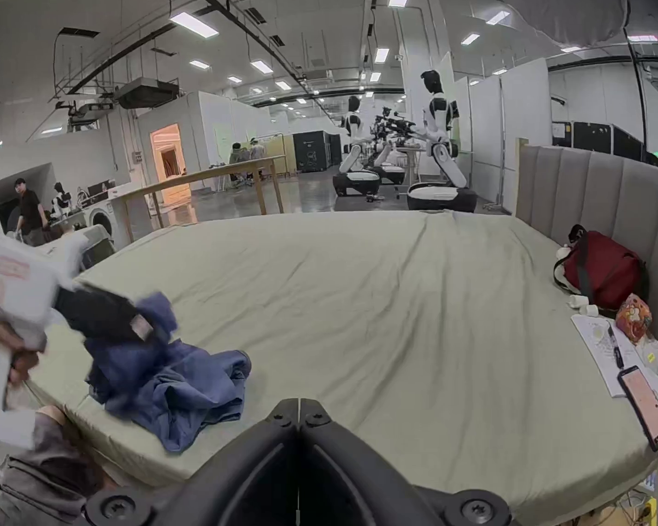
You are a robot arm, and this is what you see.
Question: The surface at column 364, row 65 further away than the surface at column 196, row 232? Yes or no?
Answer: yes

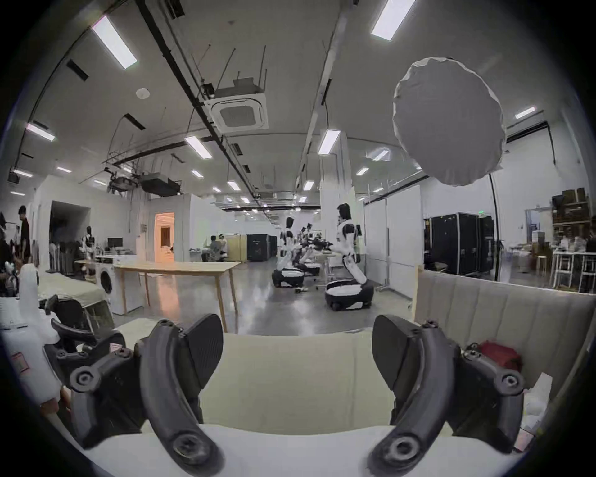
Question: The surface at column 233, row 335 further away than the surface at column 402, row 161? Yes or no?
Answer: no

